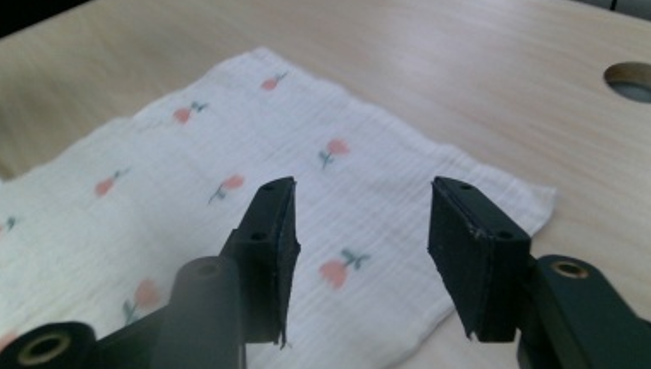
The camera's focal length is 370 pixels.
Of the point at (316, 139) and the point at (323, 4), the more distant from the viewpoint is the point at (323, 4).
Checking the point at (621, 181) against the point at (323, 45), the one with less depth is the point at (621, 181).
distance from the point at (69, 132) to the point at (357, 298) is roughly 28.2 cm
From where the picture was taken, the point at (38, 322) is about 21.0 cm away.
